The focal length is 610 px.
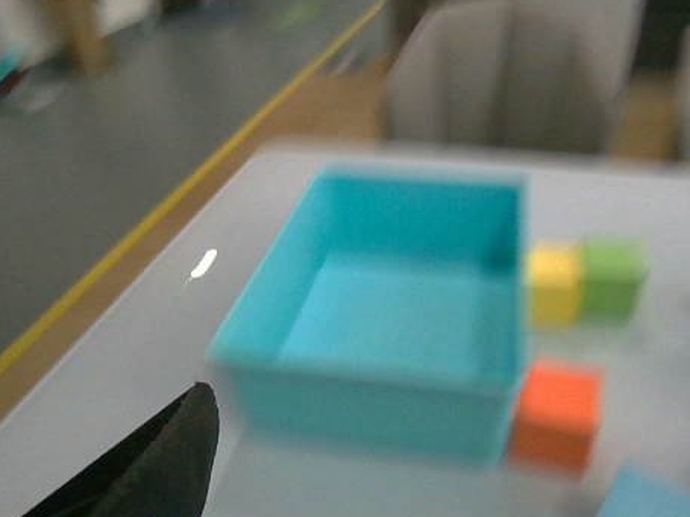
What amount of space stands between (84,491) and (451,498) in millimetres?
424

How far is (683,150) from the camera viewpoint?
96.5cm

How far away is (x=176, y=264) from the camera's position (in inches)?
29.96

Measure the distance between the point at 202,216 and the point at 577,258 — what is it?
509mm

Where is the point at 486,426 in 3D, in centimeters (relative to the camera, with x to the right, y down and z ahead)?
(10.2, 12.2, 42.6)

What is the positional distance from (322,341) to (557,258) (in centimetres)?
25.0

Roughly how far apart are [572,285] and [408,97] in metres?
0.563

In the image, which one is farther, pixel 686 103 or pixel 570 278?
pixel 686 103

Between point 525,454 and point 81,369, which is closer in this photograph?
point 525,454

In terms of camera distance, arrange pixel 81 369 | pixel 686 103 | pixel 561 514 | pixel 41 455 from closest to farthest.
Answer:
pixel 561 514, pixel 41 455, pixel 81 369, pixel 686 103

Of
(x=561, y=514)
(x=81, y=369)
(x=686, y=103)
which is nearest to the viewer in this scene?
(x=561, y=514)

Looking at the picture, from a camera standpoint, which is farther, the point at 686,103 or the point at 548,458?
the point at 686,103

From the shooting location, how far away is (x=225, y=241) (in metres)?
0.799

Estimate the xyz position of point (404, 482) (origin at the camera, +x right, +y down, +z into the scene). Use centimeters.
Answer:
(4.7, 17.7, 46.8)

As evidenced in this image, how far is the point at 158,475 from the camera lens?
0.081 meters

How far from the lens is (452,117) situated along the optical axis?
106.0 cm

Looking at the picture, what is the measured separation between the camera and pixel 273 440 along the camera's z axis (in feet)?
1.625

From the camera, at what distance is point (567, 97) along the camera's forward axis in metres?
0.975

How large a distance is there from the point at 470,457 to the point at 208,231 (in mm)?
499

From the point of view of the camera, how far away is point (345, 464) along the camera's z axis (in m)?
0.486

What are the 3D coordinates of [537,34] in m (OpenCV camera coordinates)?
(0.311, -0.362, 0.963)

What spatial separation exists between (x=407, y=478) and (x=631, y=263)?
1.006ft

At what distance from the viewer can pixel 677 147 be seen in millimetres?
972
